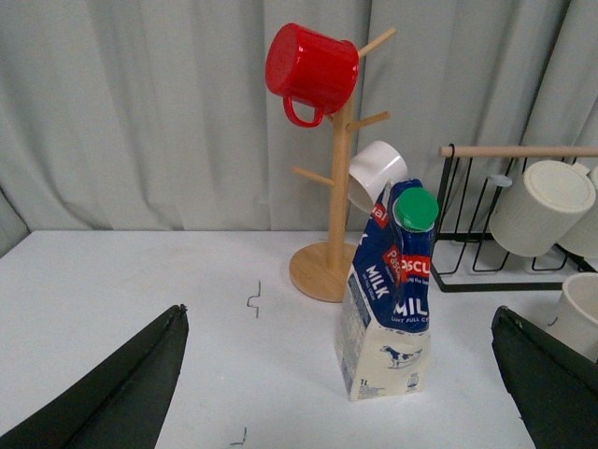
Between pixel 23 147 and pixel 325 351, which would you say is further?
pixel 23 147

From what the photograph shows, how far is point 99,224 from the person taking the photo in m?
0.609

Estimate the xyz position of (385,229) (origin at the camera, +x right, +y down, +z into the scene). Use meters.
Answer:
(0.076, -0.001, 0.327)

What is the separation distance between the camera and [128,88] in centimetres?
46.9

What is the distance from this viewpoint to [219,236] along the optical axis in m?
0.606

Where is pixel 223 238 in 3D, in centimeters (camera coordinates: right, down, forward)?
(-12.0, 1.4, 59.8)

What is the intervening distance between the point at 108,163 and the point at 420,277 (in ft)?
1.481

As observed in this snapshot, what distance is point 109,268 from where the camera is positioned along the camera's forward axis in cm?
53.0

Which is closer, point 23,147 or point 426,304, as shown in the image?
point 426,304

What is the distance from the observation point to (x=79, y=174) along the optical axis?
0.540m

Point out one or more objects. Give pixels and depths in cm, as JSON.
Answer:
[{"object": "milk", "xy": [388, 296], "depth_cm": 30.2}]

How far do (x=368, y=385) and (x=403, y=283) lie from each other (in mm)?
122

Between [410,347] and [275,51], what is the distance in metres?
0.291

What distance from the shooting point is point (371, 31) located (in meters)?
0.426

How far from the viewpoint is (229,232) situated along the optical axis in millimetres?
614

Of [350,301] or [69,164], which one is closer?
[350,301]

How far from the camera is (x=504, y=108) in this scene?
0.491 meters

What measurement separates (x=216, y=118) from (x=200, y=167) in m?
0.077
